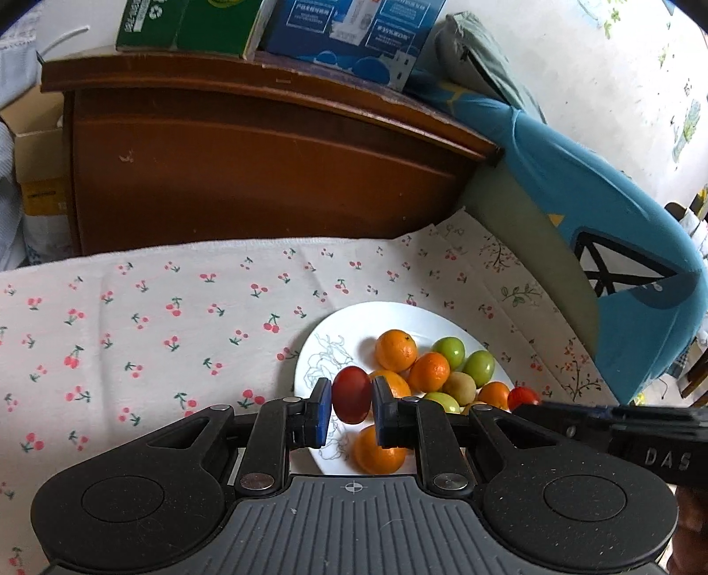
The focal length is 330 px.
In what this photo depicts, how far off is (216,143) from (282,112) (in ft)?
0.21

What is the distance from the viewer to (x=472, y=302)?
347 mm

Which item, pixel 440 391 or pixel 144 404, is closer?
pixel 144 404

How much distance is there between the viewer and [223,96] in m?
0.22

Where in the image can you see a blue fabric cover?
(597,212)

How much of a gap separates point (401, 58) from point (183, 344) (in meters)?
0.48

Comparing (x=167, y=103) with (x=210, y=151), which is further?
(x=210, y=151)

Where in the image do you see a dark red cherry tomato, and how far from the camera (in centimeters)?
[351, 394], 13.9 centimeters

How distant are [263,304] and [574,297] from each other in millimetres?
289

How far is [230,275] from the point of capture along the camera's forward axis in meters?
0.26

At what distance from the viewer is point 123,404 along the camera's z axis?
0.516 ft

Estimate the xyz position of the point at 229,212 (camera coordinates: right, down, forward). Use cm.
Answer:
(-12.8, -9.4, 31.1)

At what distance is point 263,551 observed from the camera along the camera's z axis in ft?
0.14

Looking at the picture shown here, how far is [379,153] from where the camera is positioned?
318mm

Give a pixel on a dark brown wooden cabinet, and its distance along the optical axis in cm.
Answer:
[265, 176], 29.6 cm

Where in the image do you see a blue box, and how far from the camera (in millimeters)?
(349, 35), 378 millimeters

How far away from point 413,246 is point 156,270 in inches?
11.14

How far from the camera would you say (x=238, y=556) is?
0.04 metres

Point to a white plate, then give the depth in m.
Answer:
(309,354), 0.227 m

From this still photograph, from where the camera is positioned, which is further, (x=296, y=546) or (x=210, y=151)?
(x=210, y=151)

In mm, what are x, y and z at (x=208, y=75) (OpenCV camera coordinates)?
(-114, -179, 193)

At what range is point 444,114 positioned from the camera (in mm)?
383
